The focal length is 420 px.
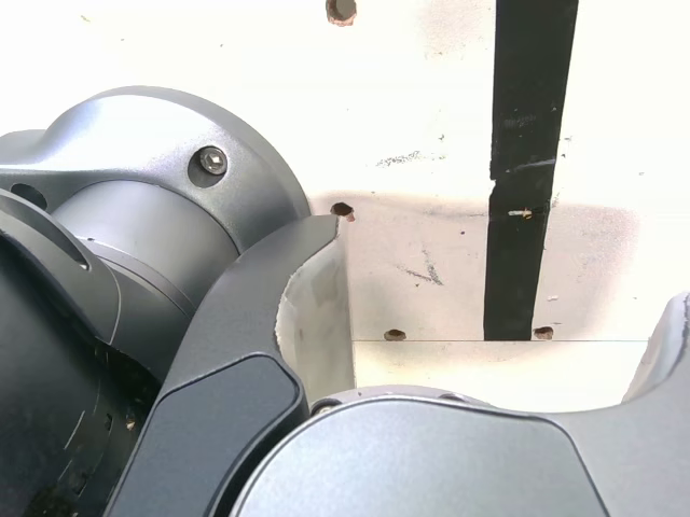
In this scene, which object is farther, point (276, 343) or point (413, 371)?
point (413, 371)

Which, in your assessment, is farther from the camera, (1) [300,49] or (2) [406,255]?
(2) [406,255]

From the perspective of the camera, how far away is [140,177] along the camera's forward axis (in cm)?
13.1

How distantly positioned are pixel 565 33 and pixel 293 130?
0.270 ft

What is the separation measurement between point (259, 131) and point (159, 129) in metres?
0.031

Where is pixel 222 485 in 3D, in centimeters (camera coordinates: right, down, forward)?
(-1.6, 3.1, 5.7)

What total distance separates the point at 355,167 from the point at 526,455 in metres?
0.110

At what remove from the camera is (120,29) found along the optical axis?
0.413 feet

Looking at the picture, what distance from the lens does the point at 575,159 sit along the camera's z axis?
13.2 centimetres

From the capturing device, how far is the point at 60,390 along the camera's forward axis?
8.0 cm

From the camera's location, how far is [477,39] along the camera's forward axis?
0.377 feet

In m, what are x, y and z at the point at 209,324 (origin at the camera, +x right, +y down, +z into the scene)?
(-0.026, 0.013, 0.083)

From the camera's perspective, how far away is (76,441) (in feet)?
0.272

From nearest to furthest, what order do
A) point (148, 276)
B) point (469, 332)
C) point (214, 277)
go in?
1. point (148, 276)
2. point (214, 277)
3. point (469, 332)

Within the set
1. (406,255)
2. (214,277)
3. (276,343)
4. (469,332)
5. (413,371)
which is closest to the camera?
(276,343)

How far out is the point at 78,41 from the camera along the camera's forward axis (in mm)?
130

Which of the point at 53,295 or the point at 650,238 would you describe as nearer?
the point at 53,295

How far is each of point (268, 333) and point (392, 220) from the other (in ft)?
0.292

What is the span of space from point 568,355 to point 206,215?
167 millimetres

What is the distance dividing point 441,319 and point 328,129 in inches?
3.83

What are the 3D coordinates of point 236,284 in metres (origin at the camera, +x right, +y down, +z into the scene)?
(-0.023, 0.006, 0.092)

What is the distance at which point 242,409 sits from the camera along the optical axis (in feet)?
0.216

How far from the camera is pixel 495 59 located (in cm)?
11.7
